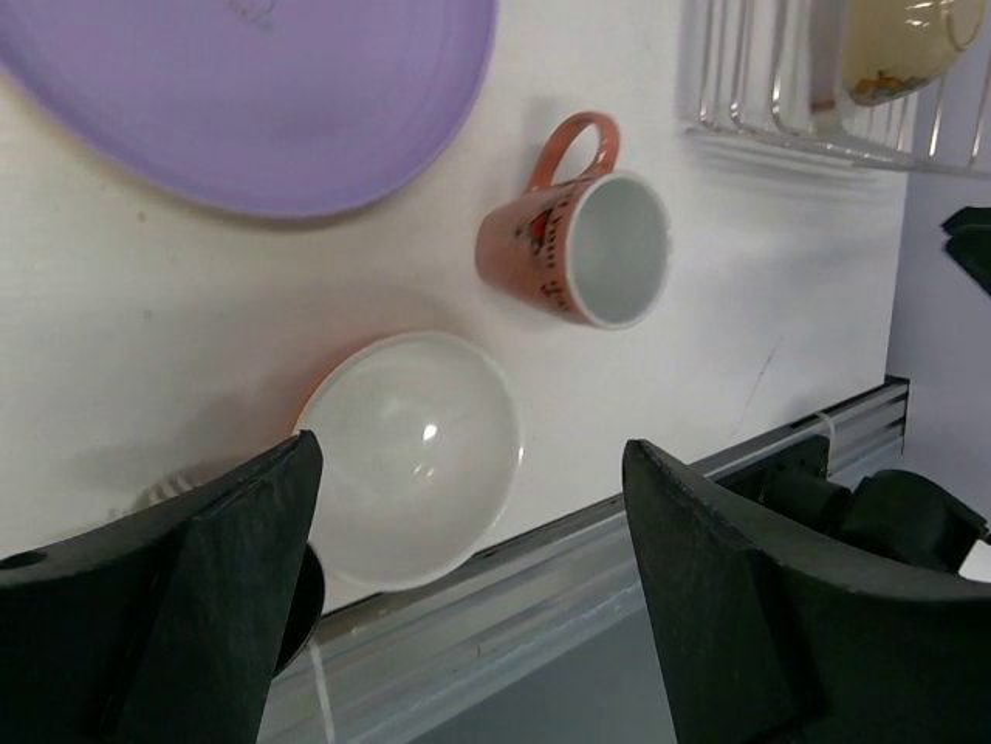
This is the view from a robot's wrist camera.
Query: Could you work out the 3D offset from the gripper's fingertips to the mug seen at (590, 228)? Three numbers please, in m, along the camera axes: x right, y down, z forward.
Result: [0.057, -0.095, 0.167]
